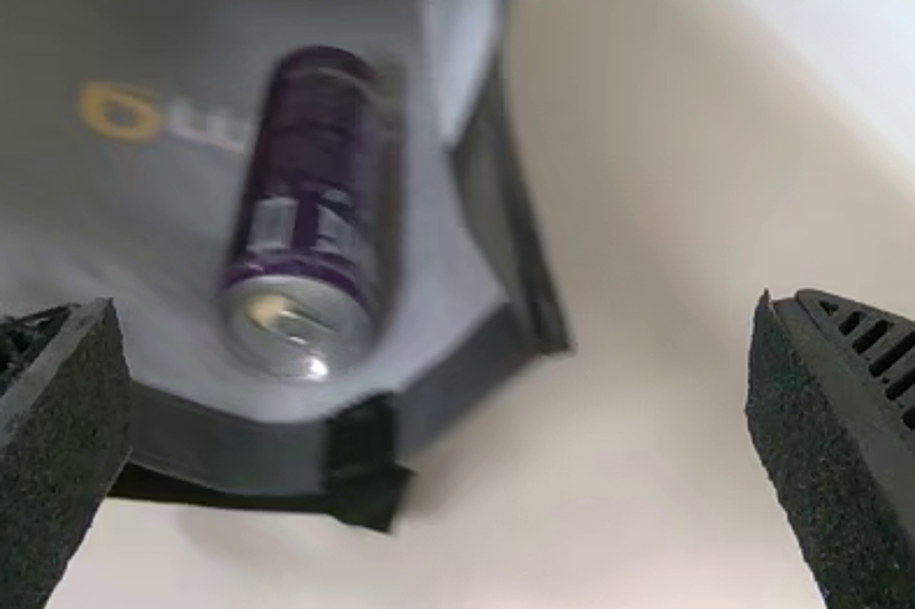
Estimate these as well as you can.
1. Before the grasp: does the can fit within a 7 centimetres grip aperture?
yes
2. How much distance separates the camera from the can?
I'd estimate 31.3 centimetres.
